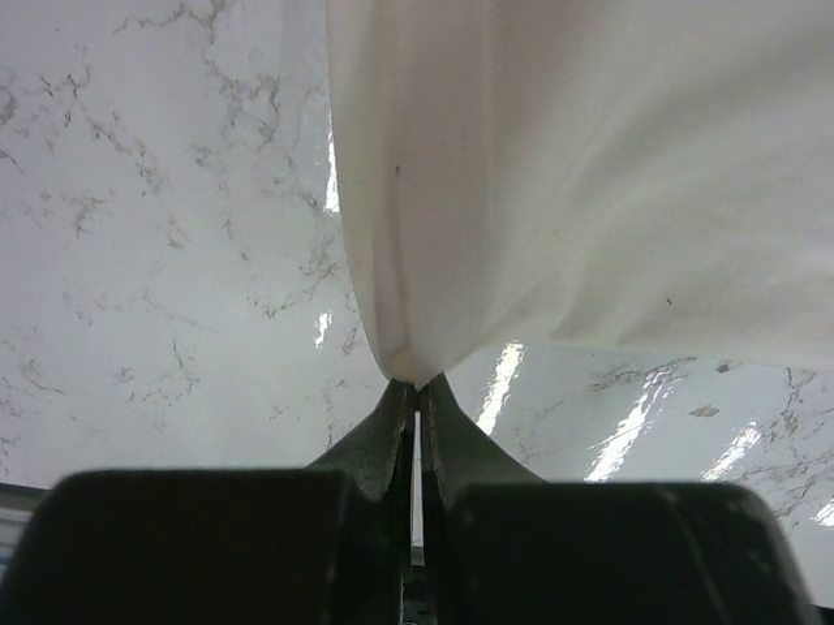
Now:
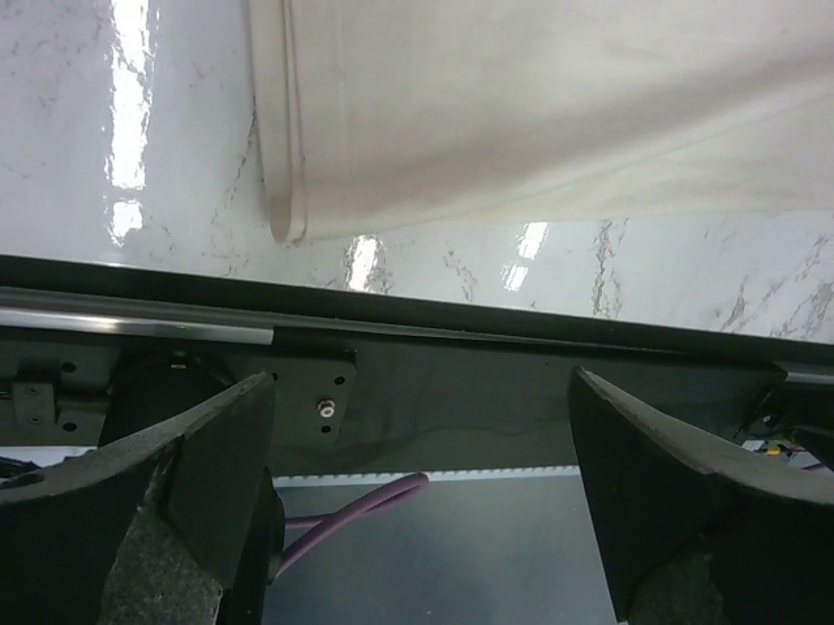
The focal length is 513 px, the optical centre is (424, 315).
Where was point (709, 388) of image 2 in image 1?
out of view
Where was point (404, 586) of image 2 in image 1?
out of view
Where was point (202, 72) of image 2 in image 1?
[279, 409]
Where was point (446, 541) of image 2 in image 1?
out of view
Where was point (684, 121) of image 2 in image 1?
out of view
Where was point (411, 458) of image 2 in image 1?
out of view
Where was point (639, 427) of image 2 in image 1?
on the gripper
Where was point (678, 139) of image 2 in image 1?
out of view
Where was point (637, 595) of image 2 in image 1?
on the gripper
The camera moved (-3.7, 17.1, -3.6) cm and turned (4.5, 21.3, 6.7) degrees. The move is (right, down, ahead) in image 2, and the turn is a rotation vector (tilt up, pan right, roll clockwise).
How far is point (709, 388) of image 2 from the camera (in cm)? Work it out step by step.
Same point in image 1: out of view, so can't triangulate
Depth by eye ≈ 46.2 cm
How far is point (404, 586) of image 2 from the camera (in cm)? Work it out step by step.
Same point in image 1: out of view, so can't triangulate
Depth by eye ≈ 47.6 cm
